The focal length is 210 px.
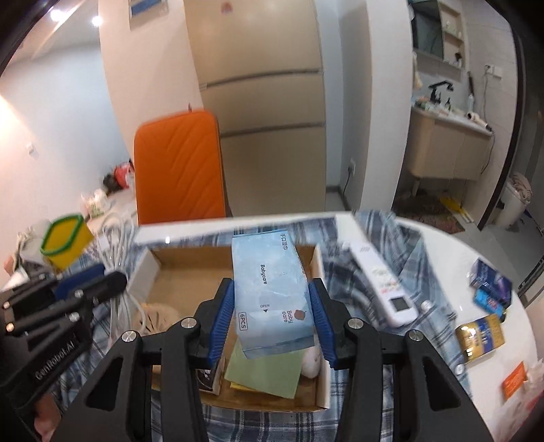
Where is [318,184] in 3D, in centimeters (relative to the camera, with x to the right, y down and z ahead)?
(23.6, -22.8, 101.8)

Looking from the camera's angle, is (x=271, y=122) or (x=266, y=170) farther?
(x=266, y=170)

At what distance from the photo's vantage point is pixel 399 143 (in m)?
0.896

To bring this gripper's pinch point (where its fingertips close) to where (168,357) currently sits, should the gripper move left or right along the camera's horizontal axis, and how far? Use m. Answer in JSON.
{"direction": "left", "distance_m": 0.036}

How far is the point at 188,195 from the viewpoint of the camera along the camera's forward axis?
21.03 inches

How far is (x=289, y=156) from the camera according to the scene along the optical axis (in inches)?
36.12

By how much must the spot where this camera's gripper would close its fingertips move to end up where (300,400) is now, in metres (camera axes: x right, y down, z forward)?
(0.026, 0.131, 0.023)

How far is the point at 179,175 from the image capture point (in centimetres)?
51.2

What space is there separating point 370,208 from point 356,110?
0.609 m

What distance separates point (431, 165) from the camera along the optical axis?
0.950 m

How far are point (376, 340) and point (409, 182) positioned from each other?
1849 mm

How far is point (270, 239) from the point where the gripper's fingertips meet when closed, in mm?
34

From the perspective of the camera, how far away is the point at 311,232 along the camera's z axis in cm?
32.6

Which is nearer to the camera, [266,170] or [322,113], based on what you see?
[322,113]

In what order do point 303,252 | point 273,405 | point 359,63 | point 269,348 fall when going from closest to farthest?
point 269,348
point 273,405
point 303,252
point 359,63

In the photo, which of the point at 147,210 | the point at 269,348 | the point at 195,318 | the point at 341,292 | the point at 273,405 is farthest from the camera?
the point at 147,210

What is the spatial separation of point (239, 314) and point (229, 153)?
912 millimetres

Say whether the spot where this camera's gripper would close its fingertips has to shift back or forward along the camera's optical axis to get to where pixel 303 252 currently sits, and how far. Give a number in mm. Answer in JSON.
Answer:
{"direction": "forward", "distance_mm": 124}

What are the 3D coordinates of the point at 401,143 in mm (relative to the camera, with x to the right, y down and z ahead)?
(692, -458, 893)

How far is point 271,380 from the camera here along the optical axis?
0.145 metres

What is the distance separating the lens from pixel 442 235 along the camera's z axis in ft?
0.921

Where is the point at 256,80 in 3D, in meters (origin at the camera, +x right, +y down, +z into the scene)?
(-0.063, -0.596, 0.678)

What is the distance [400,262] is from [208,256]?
26.5cm

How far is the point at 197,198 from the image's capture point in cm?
51.8

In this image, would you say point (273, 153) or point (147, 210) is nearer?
point (147, 210)

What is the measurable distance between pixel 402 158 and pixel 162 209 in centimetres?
117.6

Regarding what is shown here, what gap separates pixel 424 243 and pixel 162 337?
0.320m
